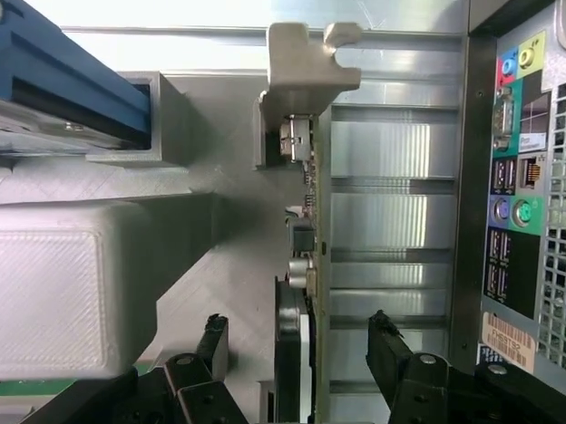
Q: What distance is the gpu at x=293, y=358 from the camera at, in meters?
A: 0.123
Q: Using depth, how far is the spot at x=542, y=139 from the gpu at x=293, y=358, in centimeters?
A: 13.5
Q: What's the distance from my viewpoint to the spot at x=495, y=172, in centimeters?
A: 17.9
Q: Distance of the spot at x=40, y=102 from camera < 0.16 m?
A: Yes
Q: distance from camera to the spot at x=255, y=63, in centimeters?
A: 19.5
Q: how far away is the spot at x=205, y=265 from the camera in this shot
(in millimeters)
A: 196
